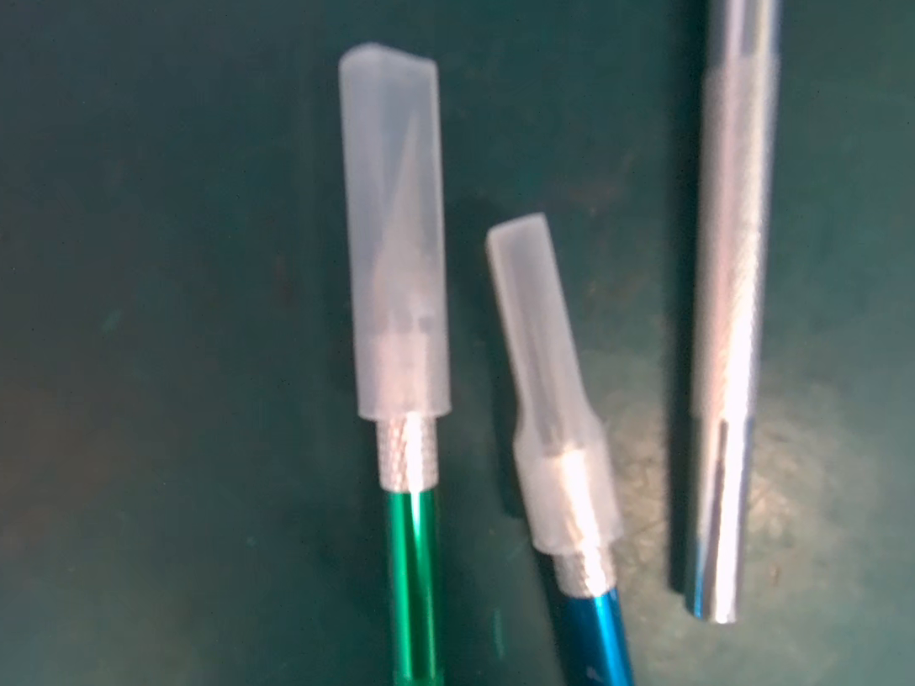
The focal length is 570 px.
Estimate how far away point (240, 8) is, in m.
0.072
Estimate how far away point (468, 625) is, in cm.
8.9
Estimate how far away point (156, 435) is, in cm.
8.5
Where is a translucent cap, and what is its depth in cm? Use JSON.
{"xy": [386, 81], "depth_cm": 6.9}
